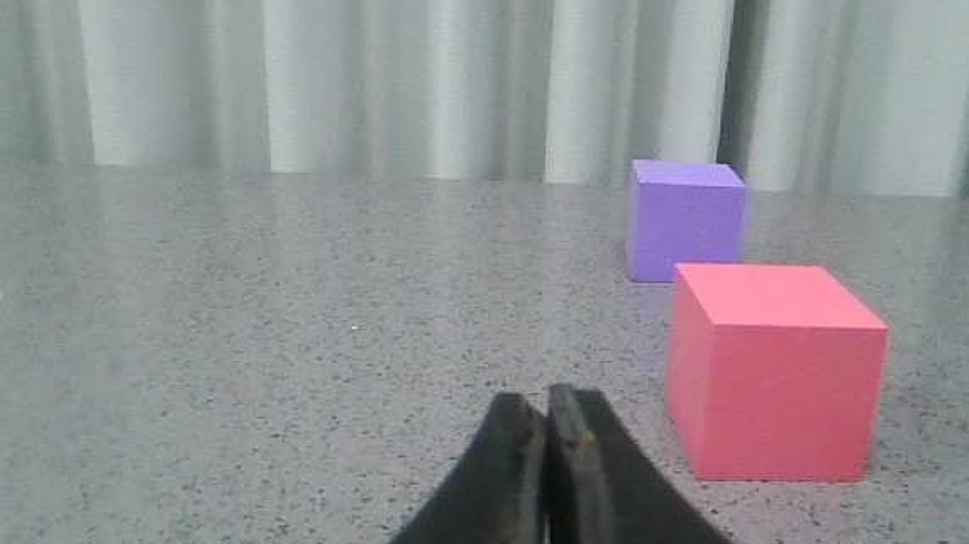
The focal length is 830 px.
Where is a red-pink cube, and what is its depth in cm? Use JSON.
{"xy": [776, 353], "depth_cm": 28.3}
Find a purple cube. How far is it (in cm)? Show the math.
Pixel: (686, 205)
Edges: (629, 219), (742, 225)
Apparent span = √((742 − 629)² + (225 − 219)²) = 113 px
Actual span ≈ 6.5 cm
Depth = focal length × actual span / apparent span = 830 × 6.5 / 113 = 47.7 cm
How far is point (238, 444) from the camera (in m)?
0.307
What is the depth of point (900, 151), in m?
0.730
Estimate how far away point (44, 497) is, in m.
0.273
